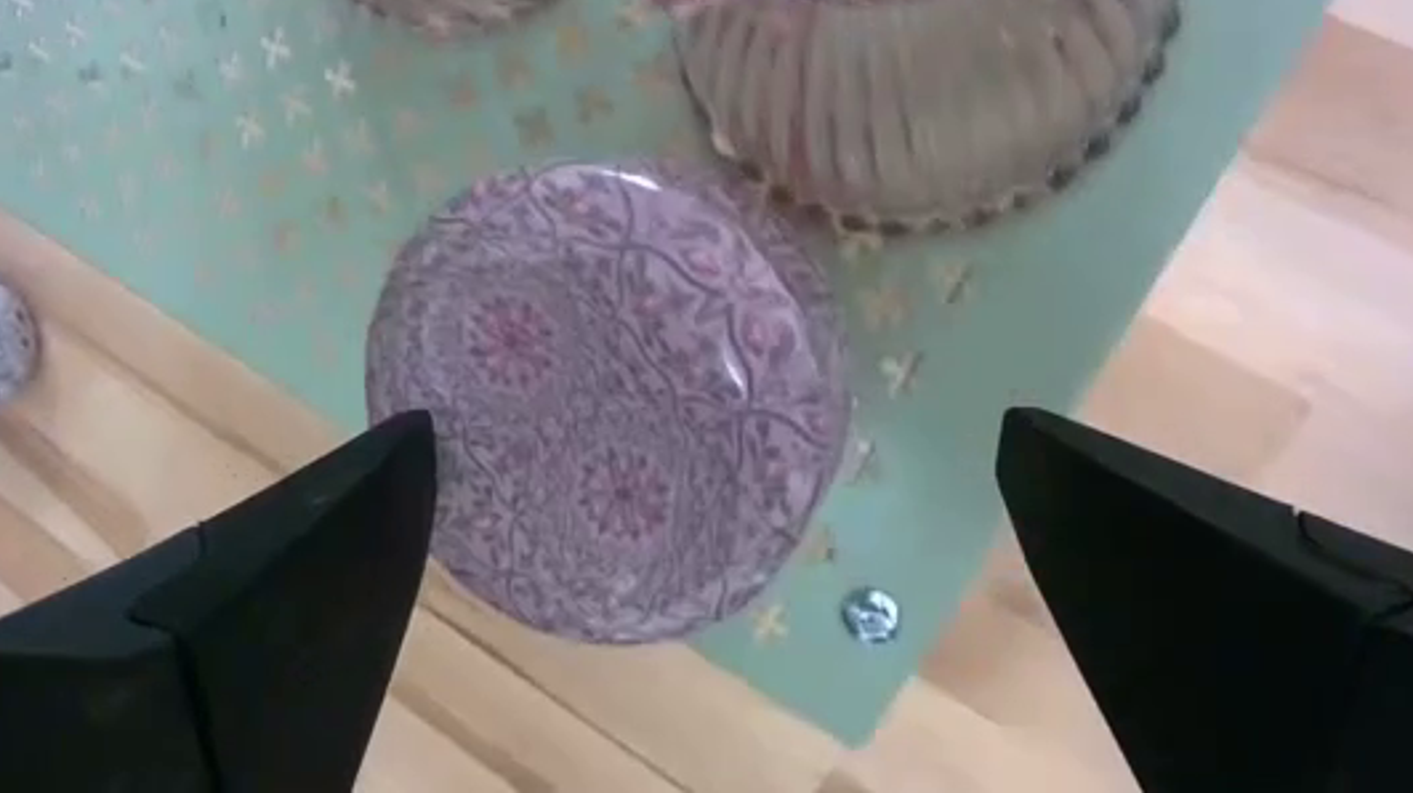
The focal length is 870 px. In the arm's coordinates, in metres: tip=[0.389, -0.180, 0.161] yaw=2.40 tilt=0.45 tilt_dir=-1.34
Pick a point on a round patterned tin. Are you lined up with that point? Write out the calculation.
Round patterned tin: at (605, 331)
Where the gripper would land: (743, 460)
Error right in the picture: about -0.013 m
Error up in the picture: about 0.018 m
Picture right, in the arm's axes = (cos(yaw), sin(yaw)) = (cos(2.40), sin(2.40)) = (-0.737, 0.675)
Picture up, in the arm's axes = (-sin(yaw), cos(yaw)) = (-0.675, -0.737)
Move = error right * picture right + error up * picture up = -0.013 * (-0.737, 0.675) + 0.018 * (-0.675, -0.737) = (-0.003, -0.022) m
Target = tip + move = (0.389, -0.180) + (-0.003, -0.022) = (0.386, -0.202) m
Length of the move = sqrt((-0.003)^2 + (-0.022)^2) = 0.022 m
Lined up (within 0.02 m)? 0.022 >= 0.02, so no
